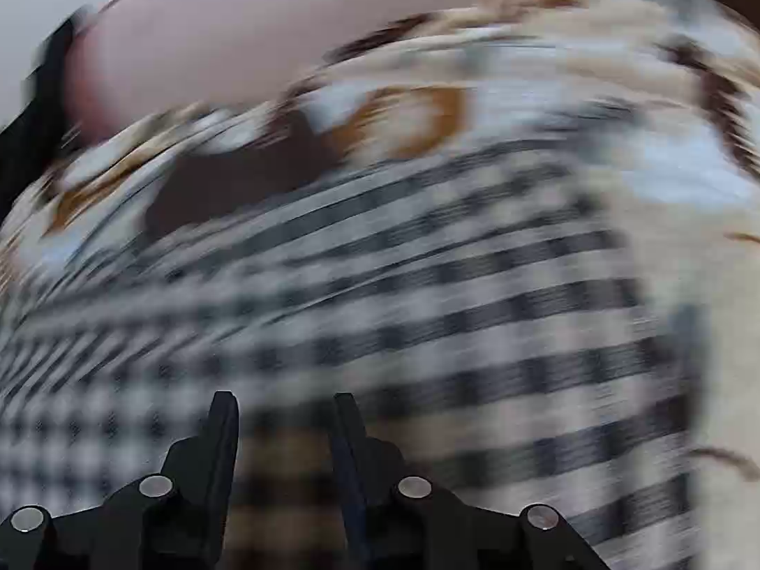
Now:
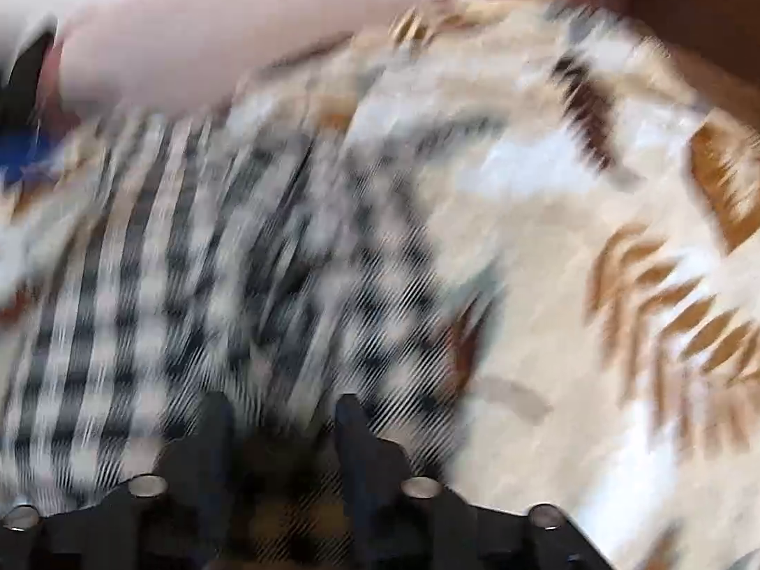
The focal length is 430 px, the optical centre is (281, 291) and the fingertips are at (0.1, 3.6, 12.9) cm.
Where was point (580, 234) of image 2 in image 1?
[757, 252]
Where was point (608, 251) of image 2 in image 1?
out of view
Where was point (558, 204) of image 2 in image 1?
[726, 214]
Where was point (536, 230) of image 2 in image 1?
[715, 245]
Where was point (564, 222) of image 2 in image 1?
[738, 236]
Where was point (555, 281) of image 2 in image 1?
[748, 309]
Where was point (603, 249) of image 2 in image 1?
out of view
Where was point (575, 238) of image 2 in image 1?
[754, 257]
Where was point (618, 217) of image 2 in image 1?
out of view
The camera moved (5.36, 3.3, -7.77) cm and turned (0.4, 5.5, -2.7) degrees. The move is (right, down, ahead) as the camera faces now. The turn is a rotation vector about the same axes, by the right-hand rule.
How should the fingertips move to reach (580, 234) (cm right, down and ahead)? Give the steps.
In image 1: (757, 252)
Lens distortion: too large to triangulate
Depth ≈ 19.6 cm
Right of the camera ≈ 16.8 cm
Down from the camera ≈ -3.2 cm
From the fingertips = (right, down, depth) - fingertips = (16.8, -3.2, 19.6) - (0.1, 3.6, 12.9) = (16.7, -6.8, 6.7) cm
Would the fingertips close on that exact spot? no
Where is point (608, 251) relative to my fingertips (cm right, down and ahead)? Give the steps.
In image 1: out of view, so can't triangulate
Depth ≈ 18.4 cm
Right of the camera ≈ 17.9 cm
Down from the camera ≈ -2.2 cm
From the fingertips = (right, down, depth) - fingertips = (17.9, -2.2, 18.4) - (0.1, 3.6, 12.9) = (17.8, -5.8, 5.5) cm
Would the fingertips close on that exact spot? no
